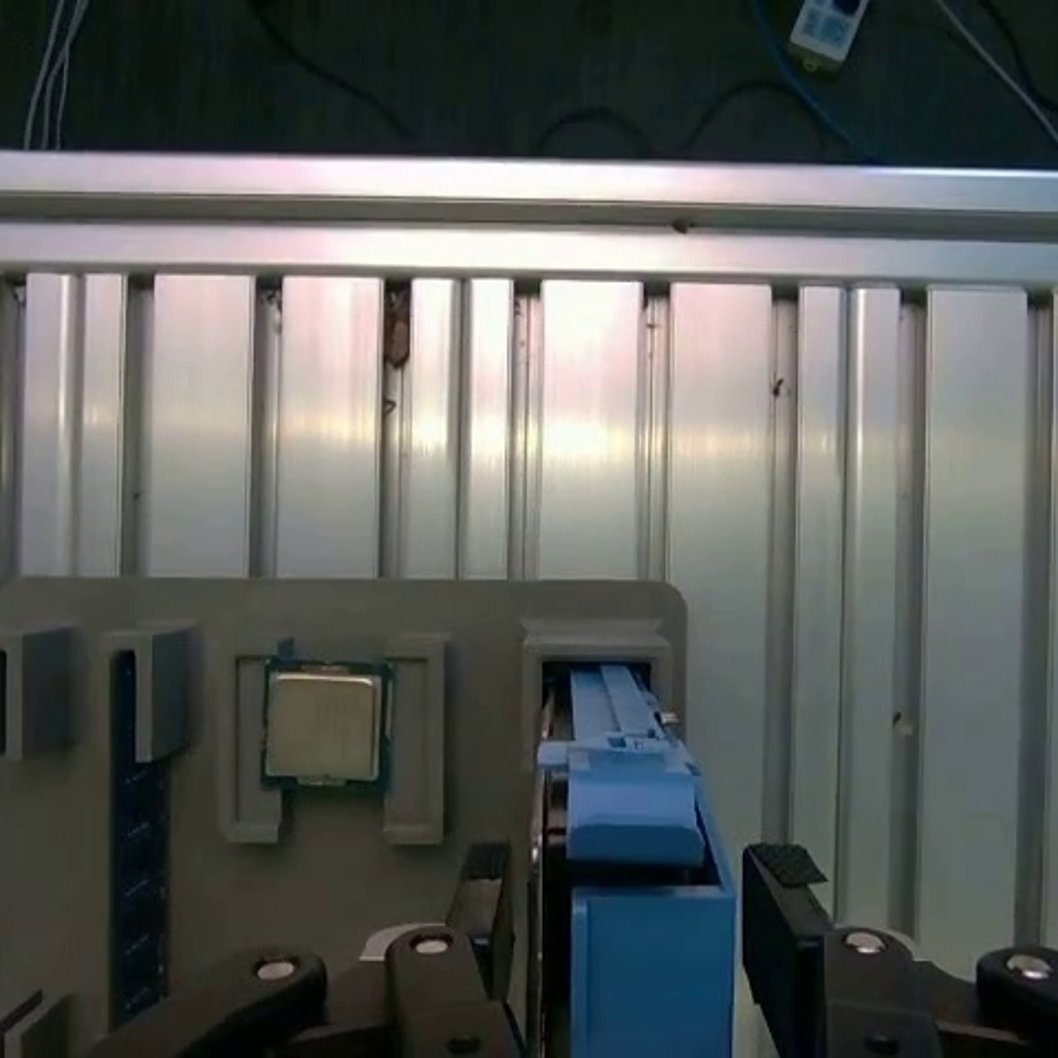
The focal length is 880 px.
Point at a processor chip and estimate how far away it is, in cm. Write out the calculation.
Location: (325, 706)
Endpoints: (324, 666), (324, 783)
Span in the image = 783 - 666 = 117 px
Real span ≈ 3.3 cm
Depth = focal length × real span / span in the image = 880 × 3.3 / 117 = 24.8 cm
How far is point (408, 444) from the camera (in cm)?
27.0
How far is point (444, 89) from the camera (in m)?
1.107
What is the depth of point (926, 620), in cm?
26.9
